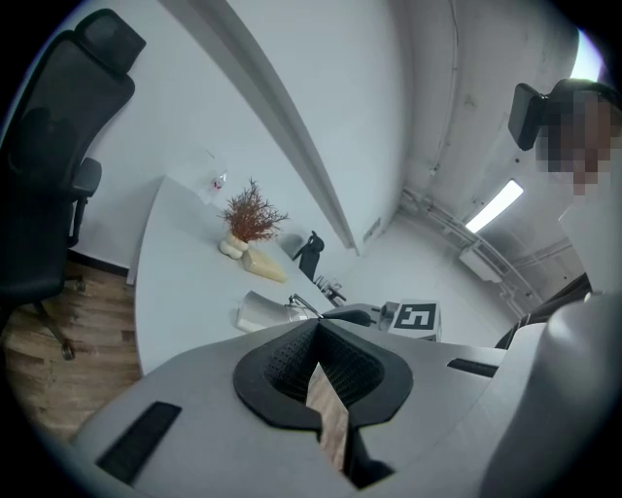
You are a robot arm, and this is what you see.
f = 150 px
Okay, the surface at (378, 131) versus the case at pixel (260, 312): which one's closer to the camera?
case at pixel (260, 312)
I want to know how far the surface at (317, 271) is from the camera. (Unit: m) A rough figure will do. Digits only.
2.6
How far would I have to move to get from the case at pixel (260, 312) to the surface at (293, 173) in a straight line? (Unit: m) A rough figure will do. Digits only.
1.0
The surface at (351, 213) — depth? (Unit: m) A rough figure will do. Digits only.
1.8
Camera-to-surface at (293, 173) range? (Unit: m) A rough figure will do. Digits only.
1.1
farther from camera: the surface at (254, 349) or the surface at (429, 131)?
surface at (429, 131)
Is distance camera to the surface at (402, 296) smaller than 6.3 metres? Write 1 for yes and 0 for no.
1
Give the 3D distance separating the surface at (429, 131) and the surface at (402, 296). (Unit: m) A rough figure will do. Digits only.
3.0
